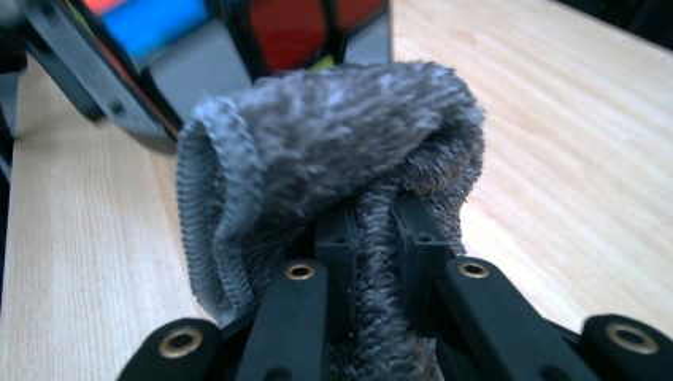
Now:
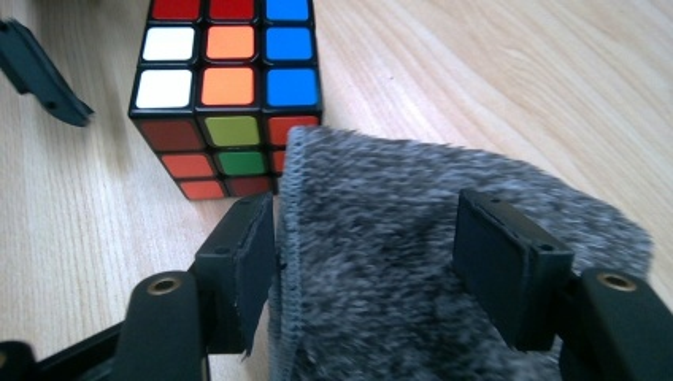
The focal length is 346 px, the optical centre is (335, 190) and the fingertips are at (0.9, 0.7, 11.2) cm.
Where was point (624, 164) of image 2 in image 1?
[555, 235]
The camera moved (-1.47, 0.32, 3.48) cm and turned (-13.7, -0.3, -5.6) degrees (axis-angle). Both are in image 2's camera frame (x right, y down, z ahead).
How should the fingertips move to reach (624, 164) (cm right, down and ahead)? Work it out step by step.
Same point in image 1: (555, 235)
Lens distortion: small
Corrected for the turn = (555, 235) rotated by (13.7, 0.3, 5.6) degrees = (554, 173)
Disparity in x = 554 - 624 = -70 px
Pixels from centre = 554 - 335 = 219 px
Depth = (focal length × move right - pixels from centre × move ahead) / disparity = (346 × (-1.47) - 219 × 3.48) / (-70) = (-508.62 - 762.12) / (-70) = -1270.74 / (-70) = 18.2 cm
Right of the camera ≈ 15.4 cm
Down from the camera ≈ -1.4 cm
From the fingertips = (right, down, depth) - fingertips = (15.4, -1.4, 18.2) - (0.9, 0.7, 11.2) = (14.5, -2.1, 7.0) cm
Between the fingers? no
